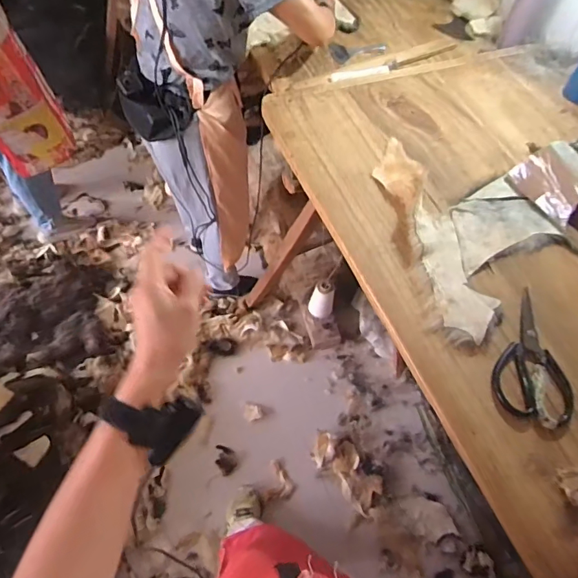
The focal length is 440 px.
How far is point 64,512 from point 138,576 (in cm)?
115.1

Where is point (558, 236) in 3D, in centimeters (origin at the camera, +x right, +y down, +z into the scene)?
(47.9, -9.2, 78.8)

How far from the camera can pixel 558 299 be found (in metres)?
0.731

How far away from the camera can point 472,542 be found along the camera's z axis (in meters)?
1.378

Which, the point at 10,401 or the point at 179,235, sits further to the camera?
the point at 179,235

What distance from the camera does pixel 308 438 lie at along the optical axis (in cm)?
153.0

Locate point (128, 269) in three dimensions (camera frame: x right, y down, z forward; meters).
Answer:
(-0.682, -0.084, 1.893)

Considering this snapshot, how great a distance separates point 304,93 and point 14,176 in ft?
4.084

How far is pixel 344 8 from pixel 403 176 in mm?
672

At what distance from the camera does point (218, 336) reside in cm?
169.3

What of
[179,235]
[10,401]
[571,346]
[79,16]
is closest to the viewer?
[571,346]

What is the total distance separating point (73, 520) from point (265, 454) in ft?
3.823

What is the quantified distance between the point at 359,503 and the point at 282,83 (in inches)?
49.50

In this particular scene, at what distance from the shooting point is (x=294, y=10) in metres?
0.917

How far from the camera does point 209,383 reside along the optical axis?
5.292 feet

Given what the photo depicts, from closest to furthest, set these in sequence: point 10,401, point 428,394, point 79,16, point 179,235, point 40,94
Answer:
1. point 428,394
2. point 10,401
3. point 40,94
4. point 179,235
5. point 79,16

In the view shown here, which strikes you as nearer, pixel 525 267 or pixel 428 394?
pixel 428 394

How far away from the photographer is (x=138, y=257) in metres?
1.906

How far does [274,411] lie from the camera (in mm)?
1541

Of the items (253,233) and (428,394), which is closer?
(428,394)

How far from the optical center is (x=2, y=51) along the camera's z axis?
1299 millimetres

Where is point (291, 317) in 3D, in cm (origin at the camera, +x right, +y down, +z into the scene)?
(1.2, 11.4, 179.1)

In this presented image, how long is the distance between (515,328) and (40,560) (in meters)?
0.666
